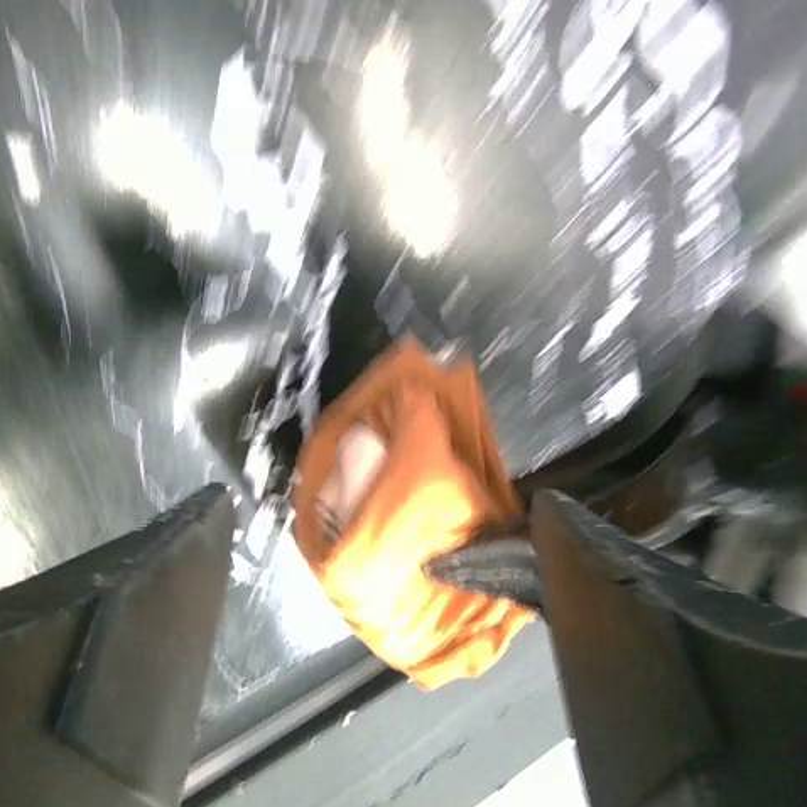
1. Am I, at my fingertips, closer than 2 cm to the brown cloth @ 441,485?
No
